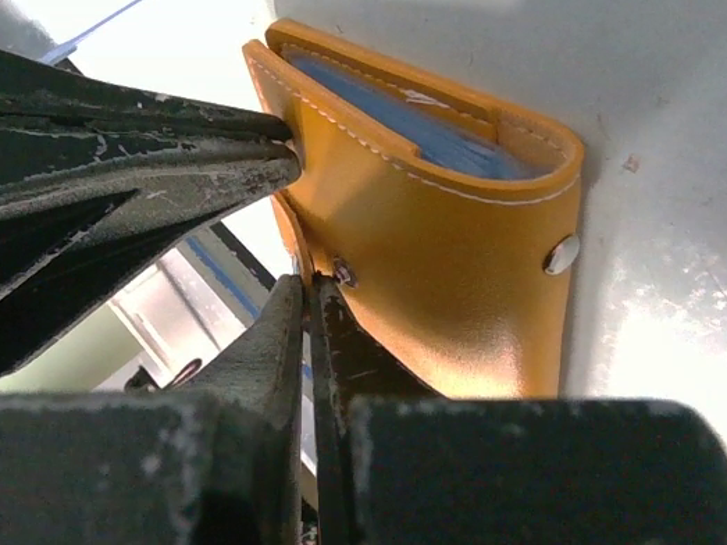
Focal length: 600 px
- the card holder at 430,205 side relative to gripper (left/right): right
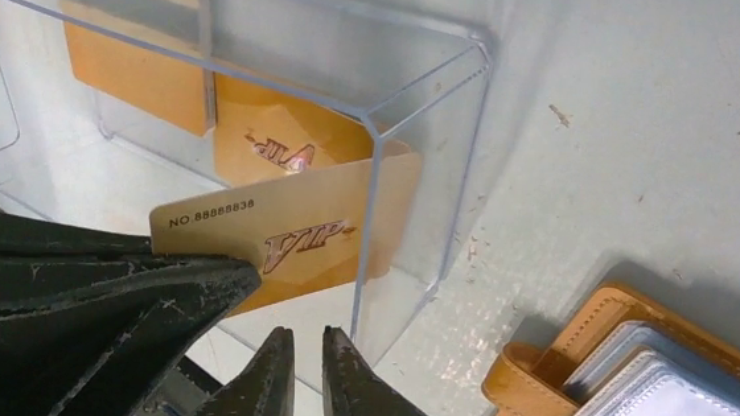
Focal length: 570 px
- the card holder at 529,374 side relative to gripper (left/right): right
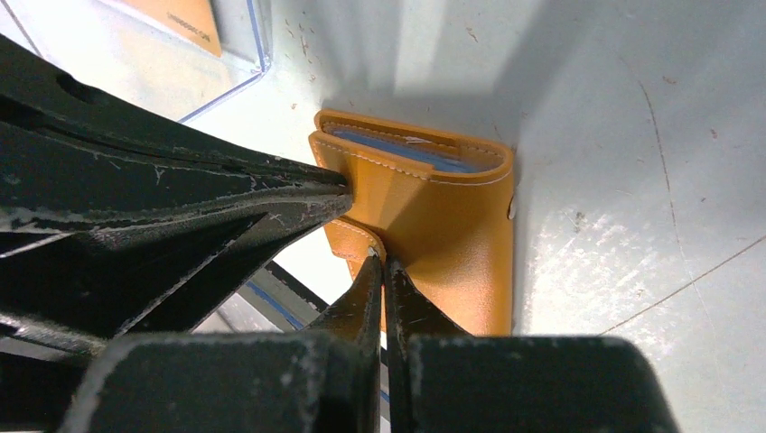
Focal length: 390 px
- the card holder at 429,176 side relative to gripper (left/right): right
